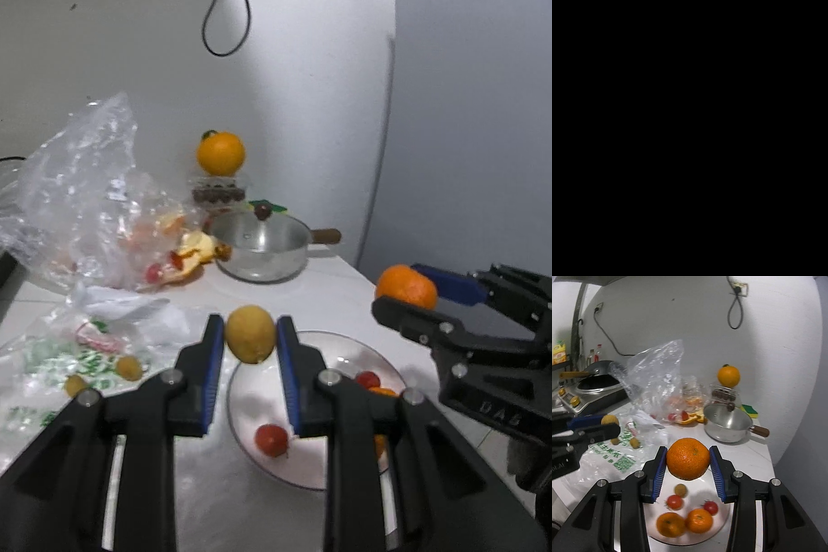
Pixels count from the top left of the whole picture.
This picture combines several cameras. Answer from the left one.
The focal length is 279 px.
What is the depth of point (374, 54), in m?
0.612
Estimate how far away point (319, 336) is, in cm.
28.5
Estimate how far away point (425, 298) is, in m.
0.126
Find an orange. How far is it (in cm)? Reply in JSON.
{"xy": [221, 153], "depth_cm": 49.5}
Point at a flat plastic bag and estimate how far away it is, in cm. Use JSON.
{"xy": [36, 370], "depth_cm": 22.0}
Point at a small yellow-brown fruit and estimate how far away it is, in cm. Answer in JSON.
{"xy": [250, 333], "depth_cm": 10.7}
